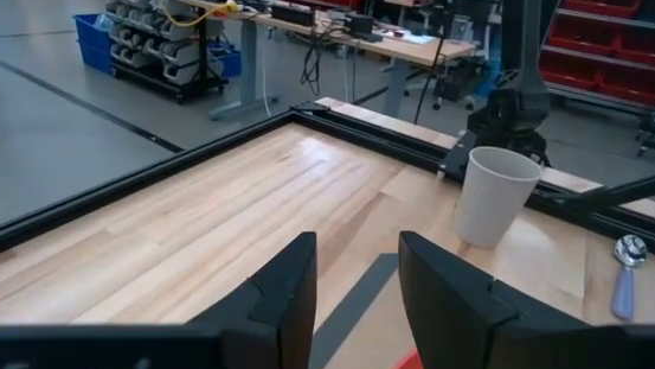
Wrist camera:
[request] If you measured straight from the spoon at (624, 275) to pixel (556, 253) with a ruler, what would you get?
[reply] 7.8 cm.
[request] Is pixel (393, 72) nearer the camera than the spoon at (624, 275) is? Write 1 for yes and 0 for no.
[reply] 0
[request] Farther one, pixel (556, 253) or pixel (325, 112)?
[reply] Pixel (325, 112).
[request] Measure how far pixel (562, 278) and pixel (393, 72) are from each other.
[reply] 216.7 cm.
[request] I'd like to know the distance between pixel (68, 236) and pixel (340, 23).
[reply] 195.1 cm.
